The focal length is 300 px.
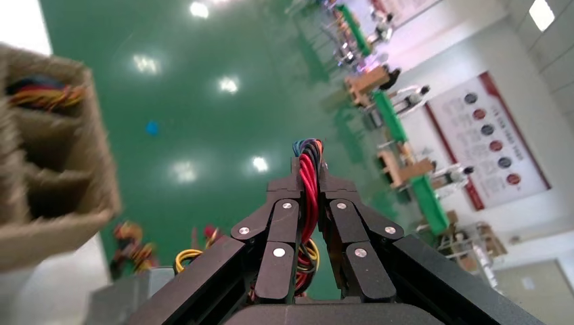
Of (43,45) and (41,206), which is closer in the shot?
(41,206)

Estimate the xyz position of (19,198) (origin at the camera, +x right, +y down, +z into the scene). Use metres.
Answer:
(-0.324, 0.039, 0.352)

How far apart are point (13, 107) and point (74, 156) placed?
0.097m

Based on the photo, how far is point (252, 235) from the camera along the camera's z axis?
3.91 inches

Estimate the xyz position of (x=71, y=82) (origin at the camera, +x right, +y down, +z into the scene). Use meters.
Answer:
(-0.343, -0.132, 0.461)

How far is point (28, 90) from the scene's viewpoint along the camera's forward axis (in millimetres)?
410

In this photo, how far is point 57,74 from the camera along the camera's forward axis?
44.5 cm

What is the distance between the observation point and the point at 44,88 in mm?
420

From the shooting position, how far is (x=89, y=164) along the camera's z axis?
43.6 centimetres

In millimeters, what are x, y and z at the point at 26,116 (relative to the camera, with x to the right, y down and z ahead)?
(-354, -67, 394)

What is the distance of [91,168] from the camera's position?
43.3 centimetres

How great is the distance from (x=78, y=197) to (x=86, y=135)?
94 millimetres

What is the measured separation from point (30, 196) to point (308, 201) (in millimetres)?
463

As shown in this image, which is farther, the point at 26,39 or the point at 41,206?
the point at 26,39

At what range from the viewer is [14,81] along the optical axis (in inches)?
16.07

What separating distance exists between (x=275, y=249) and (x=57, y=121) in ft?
1.564

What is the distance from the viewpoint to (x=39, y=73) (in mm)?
428

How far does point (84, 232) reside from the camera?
1.305ft

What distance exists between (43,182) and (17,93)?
0.424 feet

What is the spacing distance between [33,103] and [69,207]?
160 millimetres
